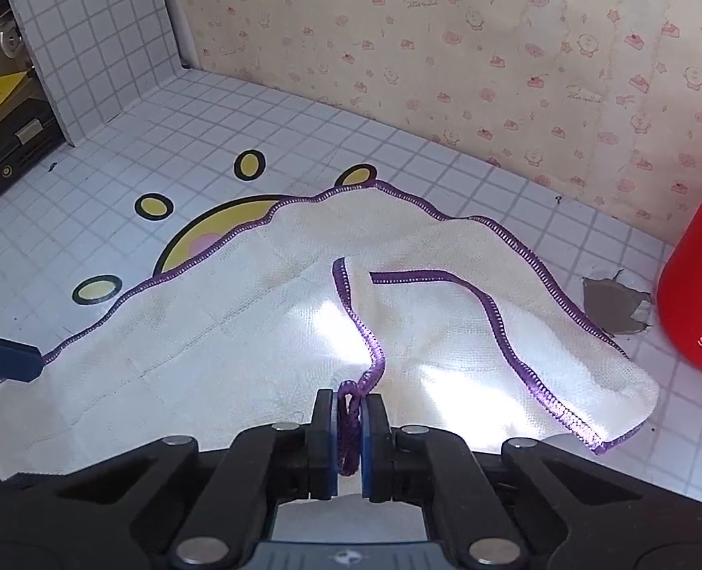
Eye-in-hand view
Next: the surface at (61, 25) or the surface at (693, 186), which is closer to the camera? surface at (693, 186)
Quick check: how far is the surface at (21, 226) from the surface at (61, 25) in inches? Digits only. 6.3
How distant is the surface at (471, 77) from the surface at (281, 39) in inches? Digits only. 6.0
Please tell me whether the surface at (281, 39) or the surface at (471, 77) is farther from the camera. surface at (281, 39)
Where along the depth axis is the surface at (21, 226), counting from the camera in inches? Digits only. 12.2
How far from the camera would you say the surface at (694, 43) is in inches? Digits only. 7.0
how far away is the surface at (694, 43) from the surface at (382, 234)
Answer in inches. Digits only. 7.8
what is distance of the surface at (382, 234) to the camera
Answer in inches. Digits only. 10.9
